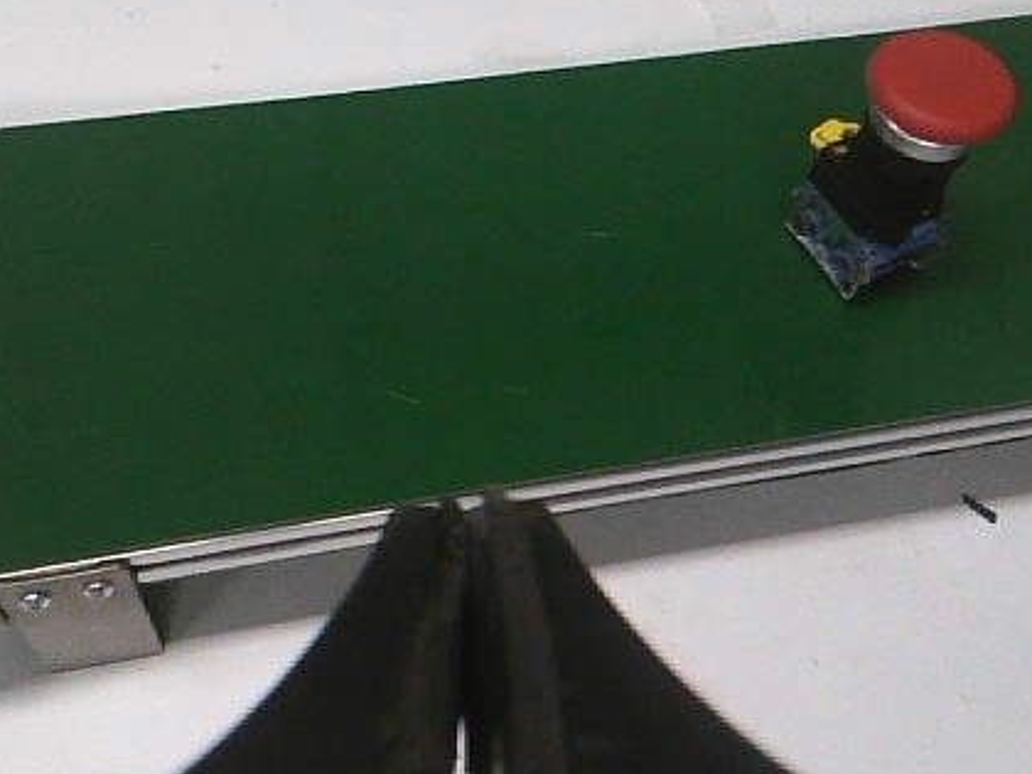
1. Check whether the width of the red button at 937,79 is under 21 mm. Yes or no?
no
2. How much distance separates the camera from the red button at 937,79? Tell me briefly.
312 mm from the camera.
